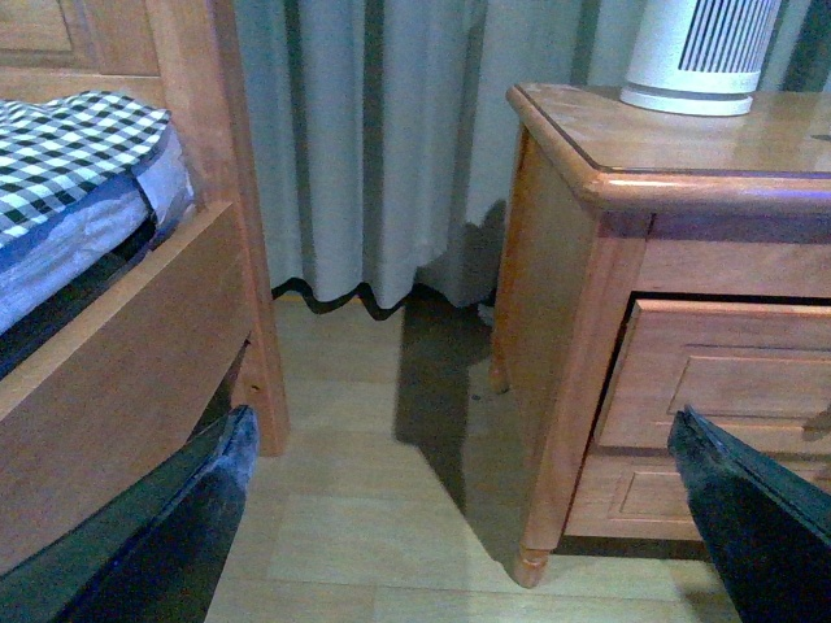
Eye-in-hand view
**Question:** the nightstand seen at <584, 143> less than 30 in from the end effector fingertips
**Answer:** Yep.

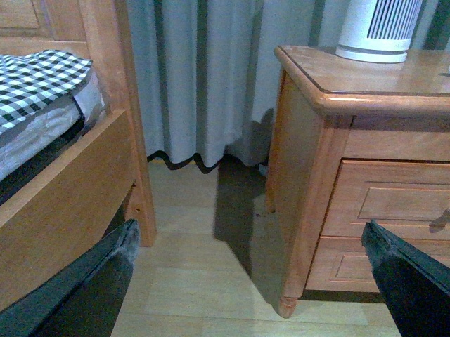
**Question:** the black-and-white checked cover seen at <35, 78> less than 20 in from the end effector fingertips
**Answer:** Yep.

